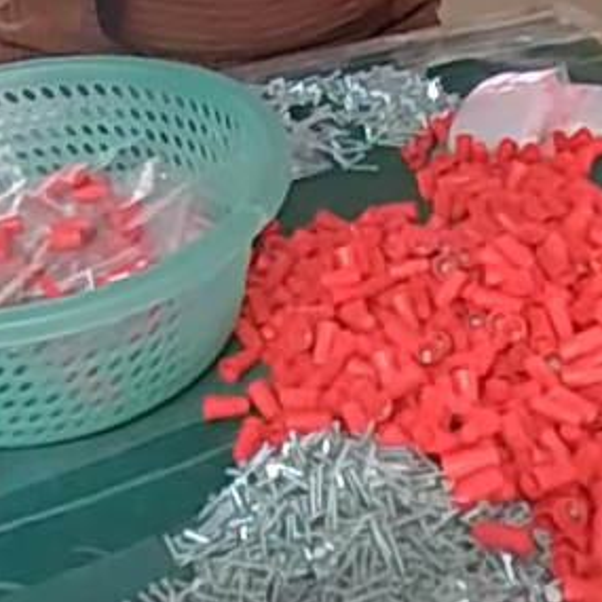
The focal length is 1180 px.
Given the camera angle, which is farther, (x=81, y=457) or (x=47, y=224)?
(x=47, y=224)

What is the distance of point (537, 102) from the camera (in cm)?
79.3

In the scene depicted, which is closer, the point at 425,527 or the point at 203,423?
the point at 425,527

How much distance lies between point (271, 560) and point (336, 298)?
16.7 cm

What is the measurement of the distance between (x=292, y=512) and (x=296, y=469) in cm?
1.8

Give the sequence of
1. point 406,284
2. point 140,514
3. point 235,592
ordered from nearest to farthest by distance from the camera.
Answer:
point 235,592 → point 140,514 → point 406,284

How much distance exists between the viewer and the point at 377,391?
0.540 m

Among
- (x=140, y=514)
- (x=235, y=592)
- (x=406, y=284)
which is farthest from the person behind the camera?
(x=406, y=284)

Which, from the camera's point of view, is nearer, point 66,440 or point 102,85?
point 66,440

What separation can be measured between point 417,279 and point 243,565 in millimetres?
206

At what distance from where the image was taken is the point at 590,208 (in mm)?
677

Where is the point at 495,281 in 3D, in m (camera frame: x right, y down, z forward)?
(0.097, -0.010, 0.602)

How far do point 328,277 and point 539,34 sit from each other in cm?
44.3

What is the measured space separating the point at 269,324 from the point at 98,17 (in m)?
0.525

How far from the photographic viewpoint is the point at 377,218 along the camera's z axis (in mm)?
704

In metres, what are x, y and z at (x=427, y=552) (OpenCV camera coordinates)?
(0.049, 0.097, 0.476)

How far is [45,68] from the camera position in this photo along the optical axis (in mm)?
710

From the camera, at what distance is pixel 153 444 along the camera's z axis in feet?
1.877

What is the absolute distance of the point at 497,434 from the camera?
51.5cm

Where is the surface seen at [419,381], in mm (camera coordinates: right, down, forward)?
(52, 35, 538)

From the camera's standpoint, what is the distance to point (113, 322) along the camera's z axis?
1.669 feet

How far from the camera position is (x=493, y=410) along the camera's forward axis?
1.729ft

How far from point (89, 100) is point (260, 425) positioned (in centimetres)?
25.8
